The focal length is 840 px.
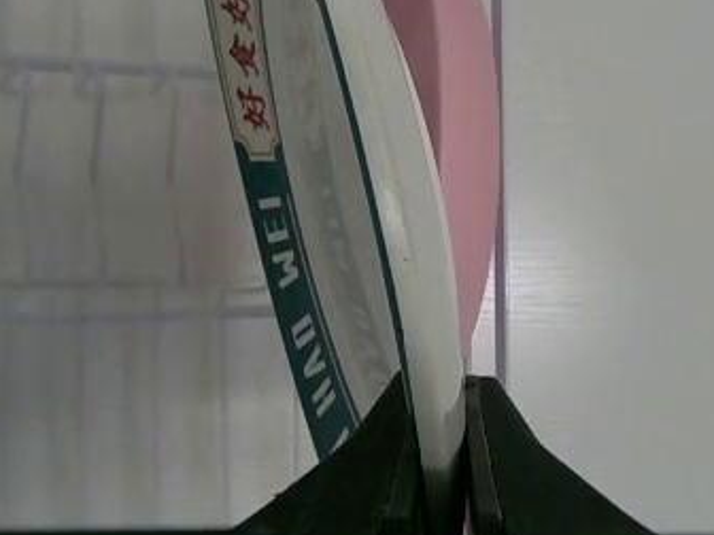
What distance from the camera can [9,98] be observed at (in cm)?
38.4

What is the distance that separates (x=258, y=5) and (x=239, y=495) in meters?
0.265

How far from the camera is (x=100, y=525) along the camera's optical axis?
391mm

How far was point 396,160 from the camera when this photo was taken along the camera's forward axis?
0.115 metres

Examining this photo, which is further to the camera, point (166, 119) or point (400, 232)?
point (166, 119)

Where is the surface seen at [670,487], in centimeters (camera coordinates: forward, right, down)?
(44.8, 17.5, 12.3)

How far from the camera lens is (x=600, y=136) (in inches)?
17.33

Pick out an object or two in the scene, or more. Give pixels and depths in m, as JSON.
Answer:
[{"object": "pink plate", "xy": [443, 71], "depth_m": 0.211}, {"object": "teal-rimmed plate", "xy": [315, 177], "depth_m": 0.200}]

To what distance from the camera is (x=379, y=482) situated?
94 millimetres

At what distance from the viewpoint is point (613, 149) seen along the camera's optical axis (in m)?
0.442

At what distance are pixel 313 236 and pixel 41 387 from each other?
0.742ft

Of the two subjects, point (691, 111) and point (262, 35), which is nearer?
point (262, 35)

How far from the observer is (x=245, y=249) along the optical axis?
404 mm

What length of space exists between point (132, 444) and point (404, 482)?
0.319 m

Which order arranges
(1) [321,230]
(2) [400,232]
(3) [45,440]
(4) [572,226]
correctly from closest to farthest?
(2) [400,232] < (1) [321,230] < (3) [45,440] < (4) [572,226]

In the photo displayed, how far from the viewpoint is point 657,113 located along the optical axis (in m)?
0.447

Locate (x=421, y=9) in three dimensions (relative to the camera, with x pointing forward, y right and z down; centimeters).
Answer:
(22.0, 1.7, -6.8)

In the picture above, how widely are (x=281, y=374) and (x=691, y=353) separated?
227 mm
